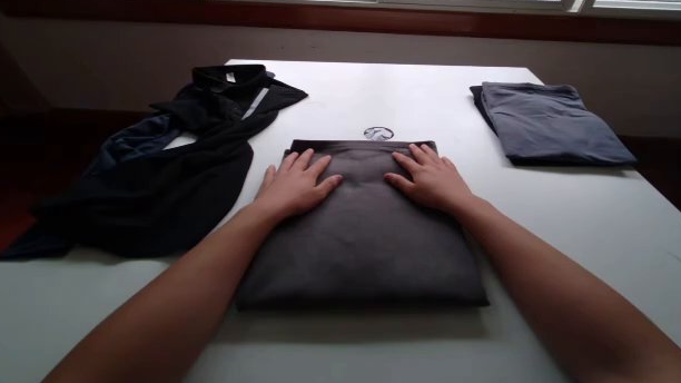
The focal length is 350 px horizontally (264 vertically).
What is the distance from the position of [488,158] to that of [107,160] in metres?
0.662

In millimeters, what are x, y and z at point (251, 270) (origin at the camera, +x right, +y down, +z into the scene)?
(-97, 109, 455)

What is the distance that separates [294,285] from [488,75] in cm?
84.5

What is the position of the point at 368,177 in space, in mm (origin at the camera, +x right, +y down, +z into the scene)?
(47, -31, 560)

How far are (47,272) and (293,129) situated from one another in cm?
43.5

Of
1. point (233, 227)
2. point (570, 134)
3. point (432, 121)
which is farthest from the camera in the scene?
point (432, 121)

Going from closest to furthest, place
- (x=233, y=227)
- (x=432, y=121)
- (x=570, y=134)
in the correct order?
(x=233, y=227) → (x=570, y=134) → (x=432, y=121)

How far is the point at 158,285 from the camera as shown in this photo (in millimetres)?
390

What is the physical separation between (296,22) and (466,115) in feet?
3.420

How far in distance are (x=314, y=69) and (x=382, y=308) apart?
0.784 metres

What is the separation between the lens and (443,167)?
53.7cm

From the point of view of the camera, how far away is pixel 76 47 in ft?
5.138

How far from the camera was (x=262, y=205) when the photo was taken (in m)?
0.478

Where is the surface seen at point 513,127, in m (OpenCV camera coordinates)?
(0.343, -0.162, 0.637)

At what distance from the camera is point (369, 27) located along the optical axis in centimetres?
132.7

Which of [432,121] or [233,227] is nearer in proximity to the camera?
[233,227]

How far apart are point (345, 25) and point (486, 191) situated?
123.3cm

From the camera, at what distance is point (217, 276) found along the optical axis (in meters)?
0.406

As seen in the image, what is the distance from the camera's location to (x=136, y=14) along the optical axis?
133.8cm

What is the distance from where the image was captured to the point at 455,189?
19.48 inches

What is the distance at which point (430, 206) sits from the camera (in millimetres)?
492
